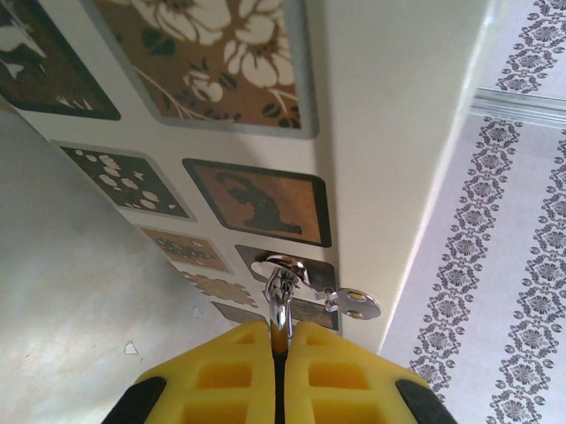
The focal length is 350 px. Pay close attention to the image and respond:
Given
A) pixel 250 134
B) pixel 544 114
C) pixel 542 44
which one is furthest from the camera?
pixel 544 114

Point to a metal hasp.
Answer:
(358,303)

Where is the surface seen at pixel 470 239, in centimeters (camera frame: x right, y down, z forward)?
(36.3, 4.7, 64.7)

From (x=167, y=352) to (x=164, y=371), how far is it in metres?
0.148

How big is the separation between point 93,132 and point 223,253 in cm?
5.3

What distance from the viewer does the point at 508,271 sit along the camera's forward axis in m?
0.615

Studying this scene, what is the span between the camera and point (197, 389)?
0.201 ft

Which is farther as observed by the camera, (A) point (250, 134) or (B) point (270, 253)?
(B) point (270, 253)

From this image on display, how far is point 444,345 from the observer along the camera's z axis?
2.005ft

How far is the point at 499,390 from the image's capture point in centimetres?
57.0

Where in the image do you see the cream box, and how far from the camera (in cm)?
[389, 132], 5.1 cm

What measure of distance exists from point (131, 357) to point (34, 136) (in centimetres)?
11.6

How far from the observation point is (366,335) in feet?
0.423

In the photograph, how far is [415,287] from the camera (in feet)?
2.137

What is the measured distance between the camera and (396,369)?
0.067 metres

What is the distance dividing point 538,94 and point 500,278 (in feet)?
1.166

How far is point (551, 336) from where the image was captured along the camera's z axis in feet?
1.874

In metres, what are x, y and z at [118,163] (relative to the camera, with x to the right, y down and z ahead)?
(-0.040, -0.013, 0.088)

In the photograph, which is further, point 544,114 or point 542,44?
point 544,114
